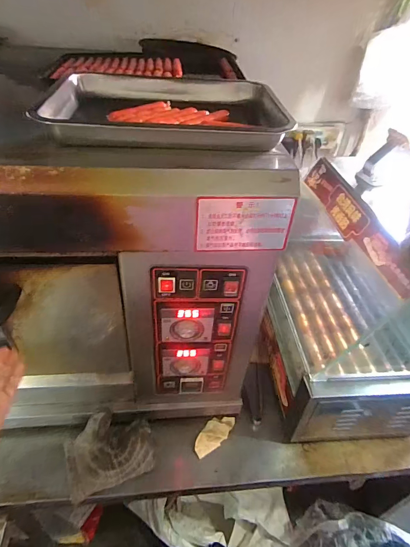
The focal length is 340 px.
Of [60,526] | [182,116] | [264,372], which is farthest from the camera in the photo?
[60,526]

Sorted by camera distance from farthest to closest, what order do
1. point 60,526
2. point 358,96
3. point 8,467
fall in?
point 358,96 > point 60,526 > point 8,467

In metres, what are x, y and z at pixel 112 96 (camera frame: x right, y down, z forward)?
(-0.166, -0.320, 0.609)

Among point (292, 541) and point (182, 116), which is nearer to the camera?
point (182, 116)

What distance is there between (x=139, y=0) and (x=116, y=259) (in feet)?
3.324

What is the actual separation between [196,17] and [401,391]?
4.005 ft

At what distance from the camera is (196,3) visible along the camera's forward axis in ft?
3.491

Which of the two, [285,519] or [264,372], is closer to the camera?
[264,372]

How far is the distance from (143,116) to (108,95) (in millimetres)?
163

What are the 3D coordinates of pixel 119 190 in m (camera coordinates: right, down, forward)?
(-0.103, -0.099, 0.403)

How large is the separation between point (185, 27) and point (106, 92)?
2.327 ft

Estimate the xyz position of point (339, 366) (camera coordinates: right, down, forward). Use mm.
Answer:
(299, 207, 750)

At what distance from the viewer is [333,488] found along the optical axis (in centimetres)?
118.9

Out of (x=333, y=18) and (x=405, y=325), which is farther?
(x=333, y=18)

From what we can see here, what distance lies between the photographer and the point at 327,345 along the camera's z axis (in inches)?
30.74

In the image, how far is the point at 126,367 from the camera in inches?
27.10

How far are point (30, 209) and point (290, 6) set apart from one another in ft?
3.712

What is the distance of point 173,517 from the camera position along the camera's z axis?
39.79 inches

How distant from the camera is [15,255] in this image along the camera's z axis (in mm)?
464

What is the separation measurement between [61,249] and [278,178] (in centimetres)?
31.0

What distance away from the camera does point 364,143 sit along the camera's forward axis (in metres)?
1.270

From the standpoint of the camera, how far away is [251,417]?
0.831 meters

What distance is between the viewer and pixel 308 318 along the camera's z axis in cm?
84.5
